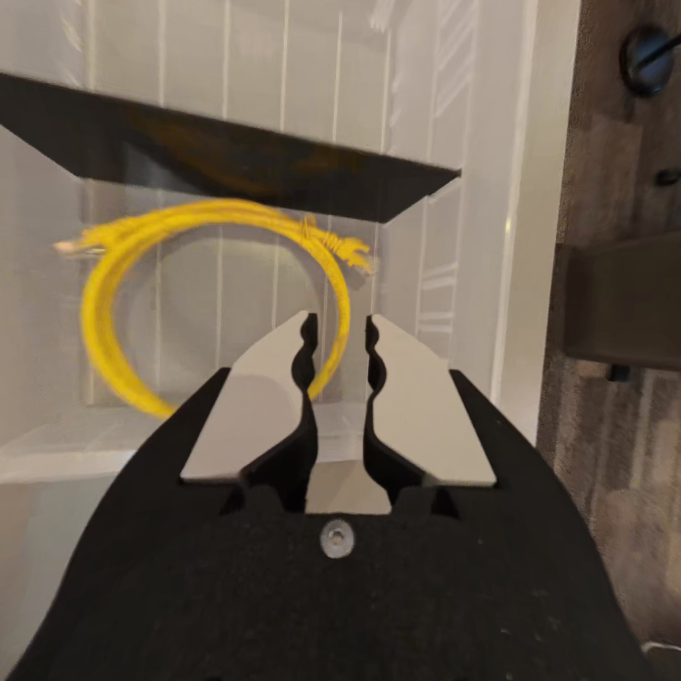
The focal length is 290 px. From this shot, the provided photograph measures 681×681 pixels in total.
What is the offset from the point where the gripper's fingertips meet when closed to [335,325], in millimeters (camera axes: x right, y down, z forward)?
(-3, 0, 59)

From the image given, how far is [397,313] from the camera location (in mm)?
184

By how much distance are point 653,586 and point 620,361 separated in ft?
4.180

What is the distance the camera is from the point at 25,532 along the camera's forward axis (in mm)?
167

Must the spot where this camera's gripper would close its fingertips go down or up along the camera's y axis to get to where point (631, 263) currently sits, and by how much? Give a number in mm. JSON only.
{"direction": "up", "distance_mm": 240}

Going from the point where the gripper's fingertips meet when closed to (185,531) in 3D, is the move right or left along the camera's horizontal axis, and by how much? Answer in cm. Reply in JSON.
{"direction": "left", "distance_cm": 2.9}

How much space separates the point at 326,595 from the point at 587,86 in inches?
66.72

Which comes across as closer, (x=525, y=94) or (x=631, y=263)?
(x=525, y=94)

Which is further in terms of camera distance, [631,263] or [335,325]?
[631,263]

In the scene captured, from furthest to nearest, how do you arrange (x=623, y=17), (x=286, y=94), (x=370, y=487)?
(x=623, y=17) → (x=370, y=487) → (x=286, y=94)

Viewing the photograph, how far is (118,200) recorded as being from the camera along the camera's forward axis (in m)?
0.166

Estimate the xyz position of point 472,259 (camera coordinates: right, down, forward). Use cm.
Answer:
(5.9, -3.7, 12.8)

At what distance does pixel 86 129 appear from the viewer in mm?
115

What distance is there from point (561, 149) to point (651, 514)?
1.905 metres

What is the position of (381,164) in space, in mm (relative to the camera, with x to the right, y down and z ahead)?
(18, -80, 129)

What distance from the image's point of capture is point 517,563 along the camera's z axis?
4.7 cm

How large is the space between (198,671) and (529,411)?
0.927 feet

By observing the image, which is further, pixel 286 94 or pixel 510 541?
pixel 286 94

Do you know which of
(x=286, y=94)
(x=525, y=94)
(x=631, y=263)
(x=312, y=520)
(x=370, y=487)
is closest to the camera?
(x=312, y=520)

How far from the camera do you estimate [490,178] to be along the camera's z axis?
0.121 meters

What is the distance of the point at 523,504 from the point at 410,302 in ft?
0.417

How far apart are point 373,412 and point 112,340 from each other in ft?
0.480

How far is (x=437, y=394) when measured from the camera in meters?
0.084

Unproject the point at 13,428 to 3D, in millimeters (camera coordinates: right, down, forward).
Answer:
(-147, 40, 128)

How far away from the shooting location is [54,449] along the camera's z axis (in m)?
0.127

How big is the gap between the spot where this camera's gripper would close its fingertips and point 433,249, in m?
0.064

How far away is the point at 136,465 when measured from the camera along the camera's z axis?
6.4 centimetres
